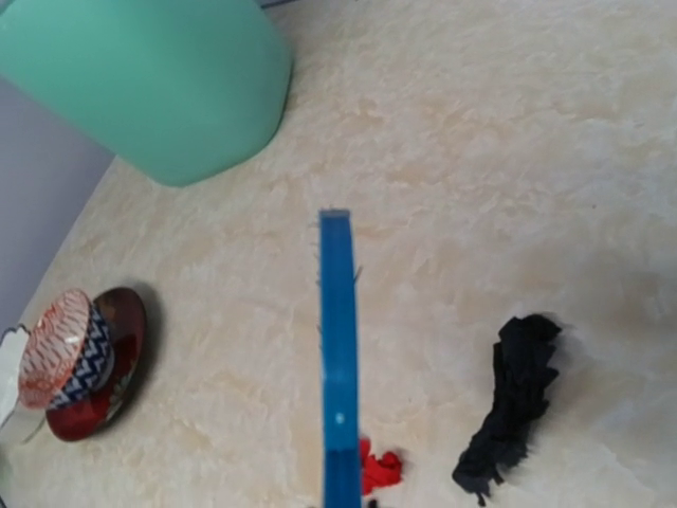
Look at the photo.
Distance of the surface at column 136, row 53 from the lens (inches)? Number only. 16.5
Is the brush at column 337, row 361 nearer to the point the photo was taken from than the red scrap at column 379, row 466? Yes
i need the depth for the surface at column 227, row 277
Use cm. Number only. 46.4
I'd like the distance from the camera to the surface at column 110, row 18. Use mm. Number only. 389
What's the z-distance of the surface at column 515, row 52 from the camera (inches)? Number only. 16.0
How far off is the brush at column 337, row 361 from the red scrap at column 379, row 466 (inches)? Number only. 7.9
